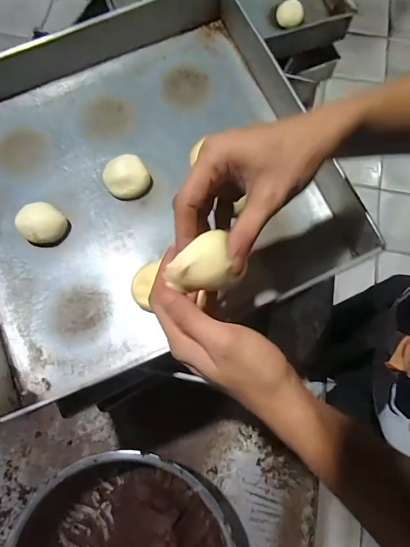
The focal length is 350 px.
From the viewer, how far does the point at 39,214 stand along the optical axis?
0.46 metres

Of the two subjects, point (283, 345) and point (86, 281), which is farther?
point (283, 345)

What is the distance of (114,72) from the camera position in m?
0.56

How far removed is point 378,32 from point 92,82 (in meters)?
2.24

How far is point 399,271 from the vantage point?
1.60m

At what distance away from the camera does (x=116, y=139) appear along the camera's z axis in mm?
529

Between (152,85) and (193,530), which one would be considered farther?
(193,530)

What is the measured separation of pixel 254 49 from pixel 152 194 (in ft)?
0.86

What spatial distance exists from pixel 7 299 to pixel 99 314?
120 mm

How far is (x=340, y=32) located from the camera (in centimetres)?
74.4

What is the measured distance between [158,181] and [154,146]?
66 mm

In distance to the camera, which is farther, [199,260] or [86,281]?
[86,281]

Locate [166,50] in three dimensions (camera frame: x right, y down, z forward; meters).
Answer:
(-0.058, -0.336, 0.564)

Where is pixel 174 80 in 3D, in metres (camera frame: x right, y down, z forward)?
(-0.045, -0.289, 0.557)

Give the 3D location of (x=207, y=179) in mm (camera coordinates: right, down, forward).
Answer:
(3, -68, 266)

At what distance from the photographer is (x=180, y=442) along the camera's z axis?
66.5cm

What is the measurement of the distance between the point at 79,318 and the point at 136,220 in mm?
148

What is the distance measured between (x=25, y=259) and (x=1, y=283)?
42 mm

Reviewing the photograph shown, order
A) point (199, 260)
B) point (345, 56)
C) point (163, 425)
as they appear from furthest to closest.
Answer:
1. point (345, 56)
2. point (163, 425)
3. point (199, 260)

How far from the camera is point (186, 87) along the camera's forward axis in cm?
55.4

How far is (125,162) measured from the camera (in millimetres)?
474

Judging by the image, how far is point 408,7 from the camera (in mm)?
2201

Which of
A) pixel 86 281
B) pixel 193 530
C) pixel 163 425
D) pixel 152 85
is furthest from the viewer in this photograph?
pixel 163 425
